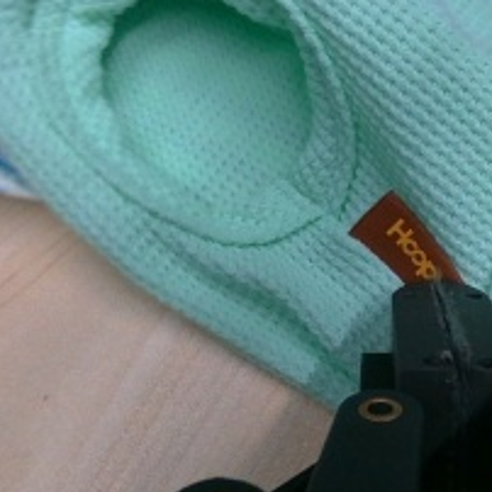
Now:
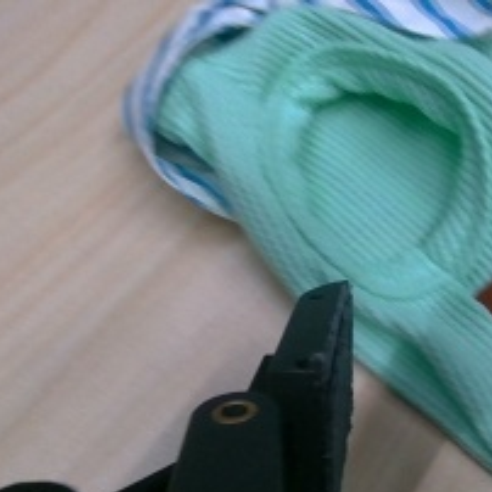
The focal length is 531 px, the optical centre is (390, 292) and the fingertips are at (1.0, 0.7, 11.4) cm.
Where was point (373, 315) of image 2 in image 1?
[224, 270]
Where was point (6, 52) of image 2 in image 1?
out of view
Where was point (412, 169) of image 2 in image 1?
[263, 83]
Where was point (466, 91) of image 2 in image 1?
out of view
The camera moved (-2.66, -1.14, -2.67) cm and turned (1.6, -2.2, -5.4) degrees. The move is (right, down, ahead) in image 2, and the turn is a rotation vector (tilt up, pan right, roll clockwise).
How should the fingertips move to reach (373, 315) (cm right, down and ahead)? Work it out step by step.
Same point in image 1: (224, 270)
Lens distortion: small
Corrected for the turn = (224, 270) rotated by (-1.6, 2.2, 5.4) degrees = (248, 271)
Parallax in x = 248 - 373 = -125 px
Pixels from centre = 248 - 390 = -142 px
Depth = (focal length * move right - pixels from centre * move ahead) / parallax = (531 * (-2.66) - (-142) * (-2.67)) / (-125) = (-1412.46 - 379.14) / (-125) = -1791.6 / (-125) = 14.3 cm
Right of the camera = (x - centre x) * depth / focal length = (373 - 390) * 14.3 / 531 = -0.5 cm
Down from the camera = (y - centre y) * depth / focal length = (315 - 292) * 14.3 / 531 = 0.6 cm
Offset = (right, down, depth) - fingertips = (-0.5, 0.6, 14.3) - (1.0, 0.7, 11.4) = (-1.5, -0.1, 2.9) cm
If I closed now, would that point be between the fingertips? no
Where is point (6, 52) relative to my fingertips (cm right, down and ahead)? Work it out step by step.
Same point in image 1: out of view, so can't triangulate
Depth: about 17.1 cm
Right of the camera: about -12.5 cm
Down from the camera: about -7.8 cm
Offset = (right, down, depth) - fingertips = (-12.5, -7.8, 17.1) - (1.0, 0.7, 11.4) = (-13.5, -8.5, 5.7) cm
If I closed now, would that point be between the fingertips? no
